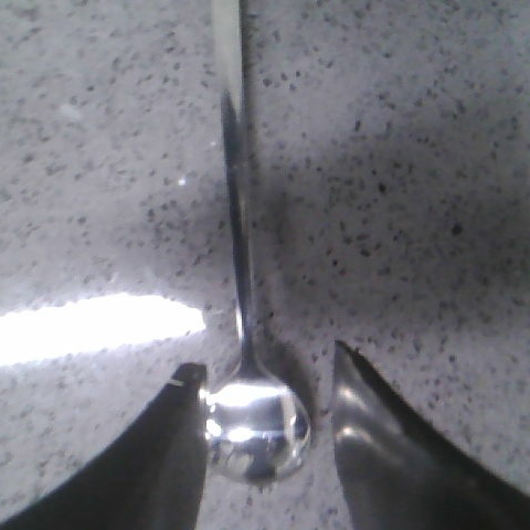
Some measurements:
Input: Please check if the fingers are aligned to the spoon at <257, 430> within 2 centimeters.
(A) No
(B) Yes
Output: A
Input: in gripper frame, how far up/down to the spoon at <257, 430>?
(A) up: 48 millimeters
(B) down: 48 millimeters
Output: B
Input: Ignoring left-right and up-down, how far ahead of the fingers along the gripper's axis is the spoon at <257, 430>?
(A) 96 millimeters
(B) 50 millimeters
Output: B
